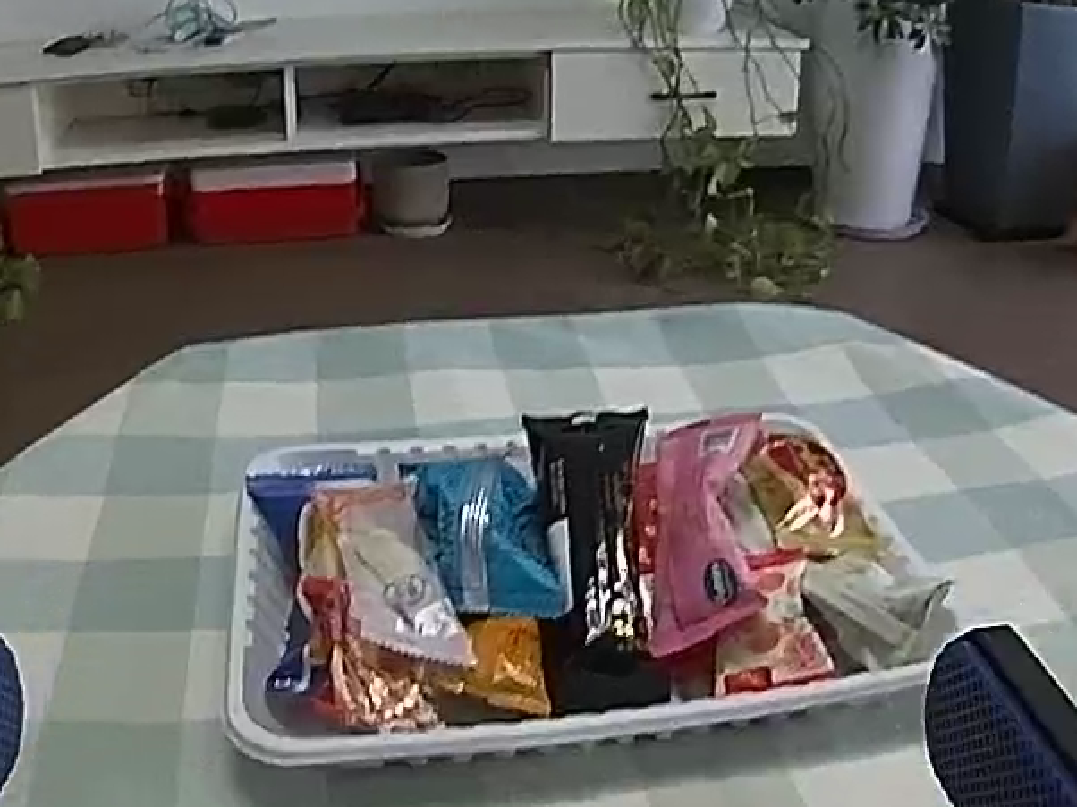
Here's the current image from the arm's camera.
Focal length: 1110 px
(1) For a grab at the centre of this view, which way would the grab be too far relative to the white plastic tray at [260, 582], left or right? Format: JSON
Solution: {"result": "right"}
(2) Which way should a virtual pan shift the view, right or left, so that the white plastic tray at [260, 582] drifts toward the centre? Format: JSON
Solution: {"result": "left"}
